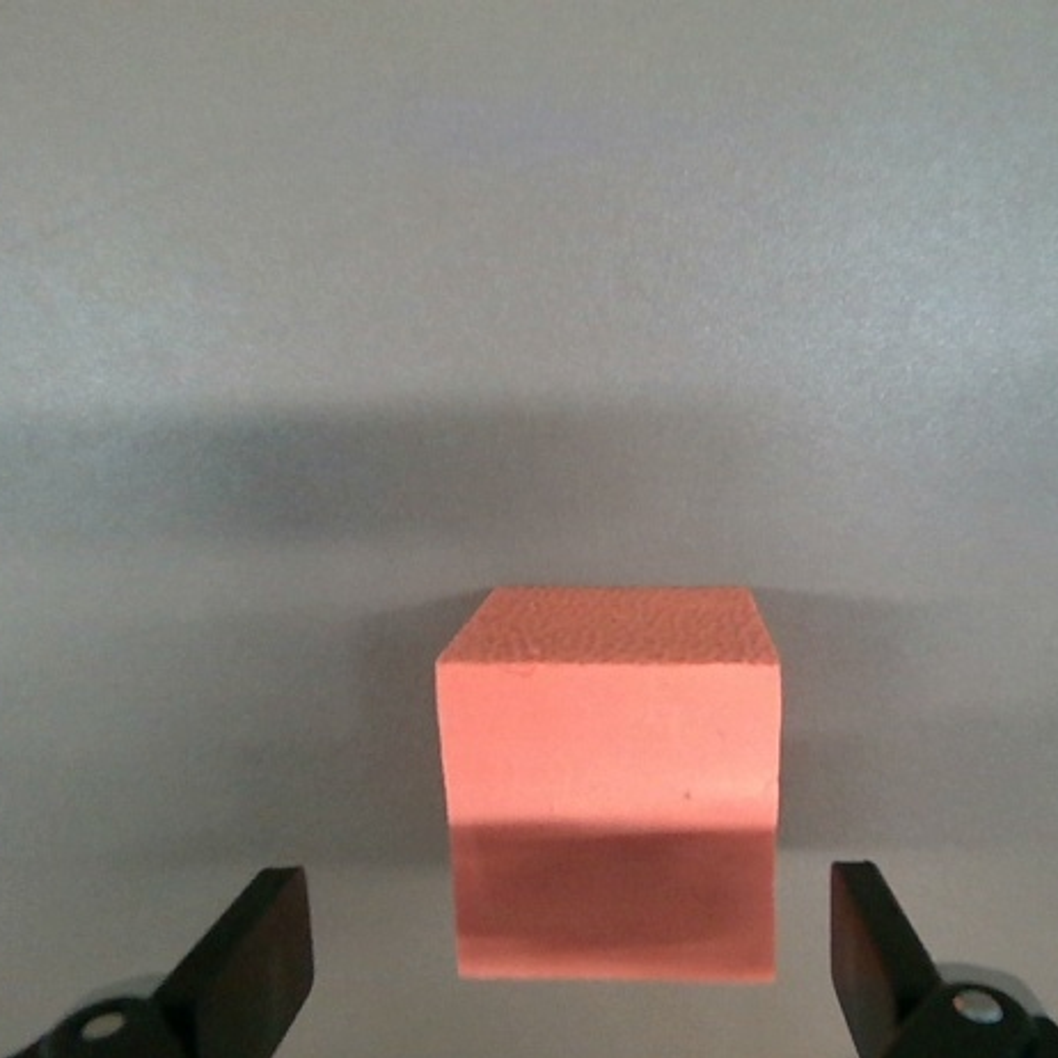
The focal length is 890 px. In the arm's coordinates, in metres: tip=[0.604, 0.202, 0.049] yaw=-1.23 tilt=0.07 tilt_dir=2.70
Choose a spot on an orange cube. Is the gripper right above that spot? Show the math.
Orange cube: pixel (608, 782)
Spot straight below the gripper: (572, 875)
Gap right in the picture ≈ 0.008 m
Gap up in the picture ≈ 0.022 m
Picture right, in the arm's axes = (cos(yaw), sin(yaw)) = (cos(-1.23), sin(-1.23)) = (0.334, -0.942)
Picture up, in the arm's axes = (-sin(yaw), cos(yaw)) = (0.942, 0.334)
Move = gap right · picture right + gap up · picture up = 0.008 · (0.334, -0.942) + 0.022 · (0.942, 0.334) = (0.023, 0.000) m
Goal = tip + move = (0.604, 0.202) + (0.023, 0.000) = (0.627, 0.202) m
Length of the move = √(0.023² + 0.000²) = 0.023 m
Lined up (within 0.02 m)? 0.023 ≥ 0.02, so no
